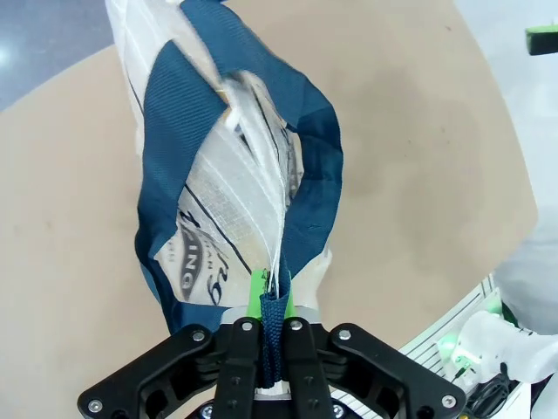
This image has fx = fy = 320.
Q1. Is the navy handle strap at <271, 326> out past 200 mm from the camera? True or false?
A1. False

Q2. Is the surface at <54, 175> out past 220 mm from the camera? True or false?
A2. True

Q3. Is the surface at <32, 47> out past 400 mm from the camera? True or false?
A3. True

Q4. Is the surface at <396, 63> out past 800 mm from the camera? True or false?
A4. False

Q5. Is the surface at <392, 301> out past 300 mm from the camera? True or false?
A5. True

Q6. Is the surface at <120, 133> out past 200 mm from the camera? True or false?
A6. True

